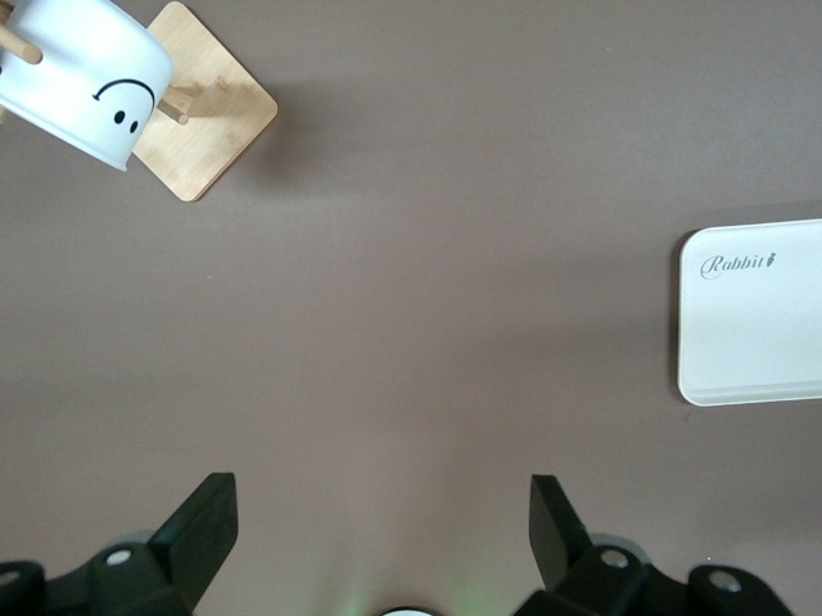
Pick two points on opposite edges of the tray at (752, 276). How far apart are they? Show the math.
Real span: about 21.9 cm
Opposite edges: (750, 225), (750, 402)
Span in pixels = 402 - 225 = 177 px
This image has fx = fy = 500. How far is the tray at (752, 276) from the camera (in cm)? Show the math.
Depth = focal length * real span / span in pixels = 500 * 21.9 / 177 = 61.9 cm
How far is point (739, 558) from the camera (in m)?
0.66
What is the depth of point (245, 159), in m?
0.58
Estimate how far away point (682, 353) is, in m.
0.61
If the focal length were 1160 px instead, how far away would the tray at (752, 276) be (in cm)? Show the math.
Depth = focal length * real span / span in pixels = 1160 * 21.9 / 177 = 143.5 cm
